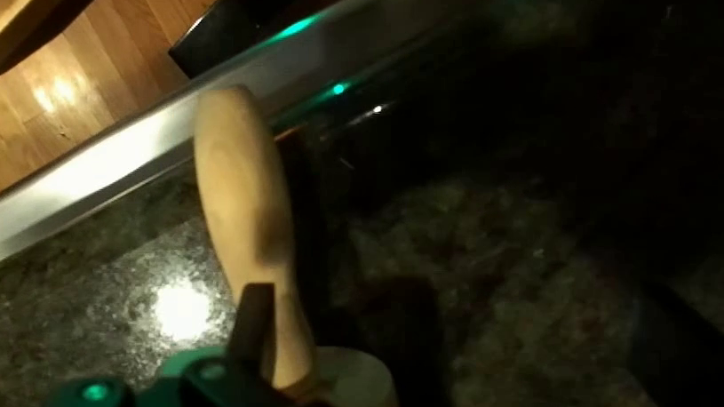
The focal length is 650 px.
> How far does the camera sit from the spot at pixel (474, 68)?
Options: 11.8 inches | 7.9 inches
7.9 inches
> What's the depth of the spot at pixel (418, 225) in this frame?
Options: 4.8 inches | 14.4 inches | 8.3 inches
8.3 inches
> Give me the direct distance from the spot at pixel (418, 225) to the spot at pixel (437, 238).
0.3 inches.
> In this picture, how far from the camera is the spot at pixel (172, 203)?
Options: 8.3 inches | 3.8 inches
8.3 inches
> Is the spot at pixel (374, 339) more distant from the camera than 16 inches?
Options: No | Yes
No
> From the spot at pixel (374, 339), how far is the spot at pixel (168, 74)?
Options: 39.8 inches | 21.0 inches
39.8 inches
